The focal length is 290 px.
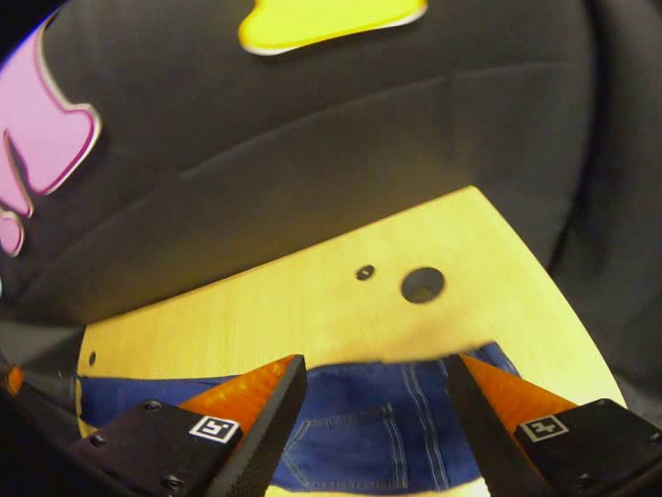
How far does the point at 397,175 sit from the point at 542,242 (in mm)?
372

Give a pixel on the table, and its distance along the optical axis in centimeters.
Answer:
(296, 312), 35.4 centimeters

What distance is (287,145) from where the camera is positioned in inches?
9.95

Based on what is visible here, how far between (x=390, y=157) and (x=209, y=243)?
24.6 centimetres

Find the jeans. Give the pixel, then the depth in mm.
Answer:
(367, 427), 213 mm

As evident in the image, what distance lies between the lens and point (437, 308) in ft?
0.924

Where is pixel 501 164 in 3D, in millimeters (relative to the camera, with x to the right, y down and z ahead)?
(228, -130, 320)

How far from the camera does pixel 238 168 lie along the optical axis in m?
0.261

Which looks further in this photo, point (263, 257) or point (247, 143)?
point (263, 257)

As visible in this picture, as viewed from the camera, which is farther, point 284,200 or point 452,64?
point 284,200

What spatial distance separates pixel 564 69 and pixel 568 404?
40.3cm

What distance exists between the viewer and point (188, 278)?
388 millimetres

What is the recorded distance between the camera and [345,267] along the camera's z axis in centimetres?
37.0

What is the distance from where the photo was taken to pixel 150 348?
41.4 centimetres

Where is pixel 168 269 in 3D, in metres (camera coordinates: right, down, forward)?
(-0.235, 0.035, 0.361)

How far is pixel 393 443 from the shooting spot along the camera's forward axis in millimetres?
193

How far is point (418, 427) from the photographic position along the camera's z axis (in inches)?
7.62

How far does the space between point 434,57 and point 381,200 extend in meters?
0.201

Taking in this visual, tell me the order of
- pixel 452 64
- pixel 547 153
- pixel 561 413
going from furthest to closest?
pixel 547 153, pixel 452 64, pixel 561 413
